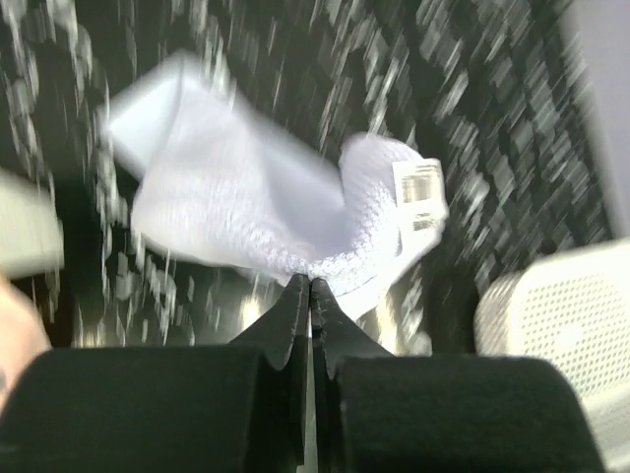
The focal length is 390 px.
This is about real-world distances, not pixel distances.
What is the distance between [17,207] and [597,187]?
749mm

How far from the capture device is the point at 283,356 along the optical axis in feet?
0.24

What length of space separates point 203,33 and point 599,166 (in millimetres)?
624

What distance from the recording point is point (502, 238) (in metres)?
0.53

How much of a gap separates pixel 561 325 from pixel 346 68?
1.510 feet

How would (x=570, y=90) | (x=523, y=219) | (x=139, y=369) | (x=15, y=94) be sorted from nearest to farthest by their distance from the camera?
(x=139, y=369)
(x=15, y=94)
(x=523, y=219)
(x=570, y=90)

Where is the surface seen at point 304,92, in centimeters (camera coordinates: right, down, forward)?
(-1.4, -18.0, 46.7)

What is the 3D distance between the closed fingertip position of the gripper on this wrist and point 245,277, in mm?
280

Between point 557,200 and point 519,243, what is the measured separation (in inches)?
4.20

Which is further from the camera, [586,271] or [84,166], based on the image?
[586,271]

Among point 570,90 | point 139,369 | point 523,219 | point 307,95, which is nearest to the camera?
point 139,369

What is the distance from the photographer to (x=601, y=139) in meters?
0.62

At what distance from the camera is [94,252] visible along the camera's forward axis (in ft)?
1.23

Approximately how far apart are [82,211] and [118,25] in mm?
207

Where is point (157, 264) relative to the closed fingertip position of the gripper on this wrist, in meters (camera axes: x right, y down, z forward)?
(-0.161, 0.006, 0.241)

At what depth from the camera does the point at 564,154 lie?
1.938 ft

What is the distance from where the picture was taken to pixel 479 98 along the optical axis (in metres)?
0.55

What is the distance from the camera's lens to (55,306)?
35.8 centimetres

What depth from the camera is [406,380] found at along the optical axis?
1.30 inches

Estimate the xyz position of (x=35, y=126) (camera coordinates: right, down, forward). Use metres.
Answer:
(-0.276, -0.111, 0.373)

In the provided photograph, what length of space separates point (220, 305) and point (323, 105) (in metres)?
0.27

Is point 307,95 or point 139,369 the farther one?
point 307,95

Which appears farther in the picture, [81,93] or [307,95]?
[307,95]

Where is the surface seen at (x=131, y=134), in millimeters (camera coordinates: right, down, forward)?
(-194, -111, 399)

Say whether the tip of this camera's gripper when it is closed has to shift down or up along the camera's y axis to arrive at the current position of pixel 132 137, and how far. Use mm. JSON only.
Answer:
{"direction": "up", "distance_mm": 127}

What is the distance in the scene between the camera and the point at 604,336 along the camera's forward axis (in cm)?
55.8

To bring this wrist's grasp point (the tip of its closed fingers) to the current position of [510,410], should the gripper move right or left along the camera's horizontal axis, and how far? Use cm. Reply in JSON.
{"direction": "right", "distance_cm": 1.8}
